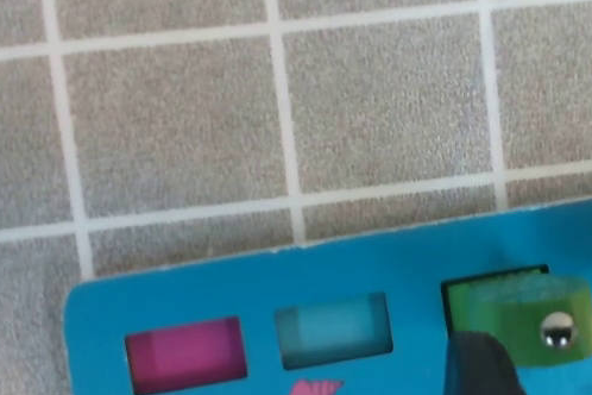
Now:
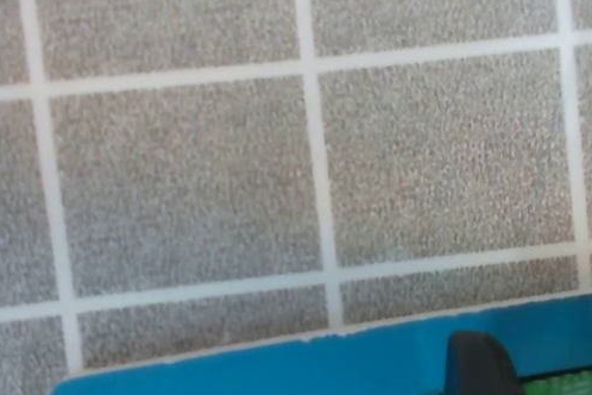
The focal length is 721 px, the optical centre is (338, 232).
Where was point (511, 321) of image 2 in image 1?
[440, 235]
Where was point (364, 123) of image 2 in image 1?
[320, 75]
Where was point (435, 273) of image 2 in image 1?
[380, 198]
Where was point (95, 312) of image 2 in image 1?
[103, 230]
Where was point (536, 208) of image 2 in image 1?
[462, 145]
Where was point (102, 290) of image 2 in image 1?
[108, 213]
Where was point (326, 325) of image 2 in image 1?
[291, 241]
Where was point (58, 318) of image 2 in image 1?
[73, 235]
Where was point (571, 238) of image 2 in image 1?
[489, 169]
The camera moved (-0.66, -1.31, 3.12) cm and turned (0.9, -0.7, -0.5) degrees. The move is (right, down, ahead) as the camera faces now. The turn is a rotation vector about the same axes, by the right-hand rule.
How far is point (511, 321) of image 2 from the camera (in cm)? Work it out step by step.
Match in image 1: (440, 235)
Lens distortion: small
With the camera's turn undone = (440, 235) rotated by (-0.9, 0.7, 0.5) degrees = (449, 247)
Shift in y = 247 - 321 = -74 px
Pixels from centre = 247 - 232 = 15 px
Depth = (focal length · move down - pixels from centre · move ahead) / shift = (721 · (-1.31) - 15 · 3.12) / (-74) = (-944.51 - 46.8) / (-74) = -991.31 / (-74) = 13.4 cm
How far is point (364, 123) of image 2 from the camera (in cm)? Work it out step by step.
Match in image 1: (320, 75)
Lens distortion: small
With the camera's turn undone = (320, 75) rotated by (-0.9, 0.7, 0.5) degrees = (330, 87)
Shift in y = 87 - 123 = -36 px
Pixels from centre = 87 - 232 = -145 px
Depth = (focal length · move down - pixels from centre · move ahead) / shift = (721 · (-1.31) - (-145) · 3.12) / (-36) = (-944.51 - (-452.4)) / (-36) = -492.11 / (-36) = 13.7 cm
